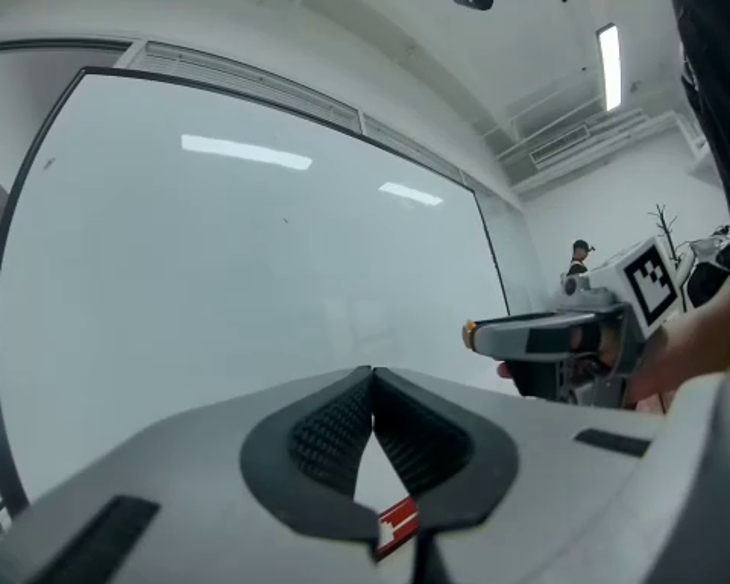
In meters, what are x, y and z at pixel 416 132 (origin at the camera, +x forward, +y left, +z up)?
(1.413, -0.384, 1.173)

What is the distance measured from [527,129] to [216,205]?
153.78 inches

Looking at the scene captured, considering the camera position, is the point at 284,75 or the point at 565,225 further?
the point at 565,225

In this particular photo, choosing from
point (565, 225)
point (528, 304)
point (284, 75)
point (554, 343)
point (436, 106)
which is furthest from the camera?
point (565, 225)

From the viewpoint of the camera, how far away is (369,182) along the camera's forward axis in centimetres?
47.2

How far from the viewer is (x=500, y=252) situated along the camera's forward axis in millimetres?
1936

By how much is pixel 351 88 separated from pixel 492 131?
2.487 m

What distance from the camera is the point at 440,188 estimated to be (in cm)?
67.2

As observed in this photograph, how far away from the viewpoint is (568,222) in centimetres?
267.9

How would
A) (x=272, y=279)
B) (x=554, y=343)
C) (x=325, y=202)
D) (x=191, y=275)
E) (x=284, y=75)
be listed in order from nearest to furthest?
(x=554, y=343) → (x=191, y=275) → (x=272, y=279) → (x=325, y=202) → (x=284, y=75)

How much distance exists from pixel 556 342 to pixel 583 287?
0.080 metres

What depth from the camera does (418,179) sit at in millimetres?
597

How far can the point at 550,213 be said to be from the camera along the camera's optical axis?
2888mm

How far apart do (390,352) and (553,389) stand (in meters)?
0.273

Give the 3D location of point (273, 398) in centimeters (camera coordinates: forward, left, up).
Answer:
(7.8, 3.3, -3.9)

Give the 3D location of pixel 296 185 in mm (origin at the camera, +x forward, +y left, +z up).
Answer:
(362, 121, 183)

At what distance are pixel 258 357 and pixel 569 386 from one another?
1.150ft

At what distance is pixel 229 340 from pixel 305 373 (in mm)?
114

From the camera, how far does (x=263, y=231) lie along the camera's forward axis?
31.8cm

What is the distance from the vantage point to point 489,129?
96.61 inches

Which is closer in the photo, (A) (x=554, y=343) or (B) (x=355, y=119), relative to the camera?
(A) (x=554, y=343)

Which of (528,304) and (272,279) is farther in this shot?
(528,304)

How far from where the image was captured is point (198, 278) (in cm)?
25.7
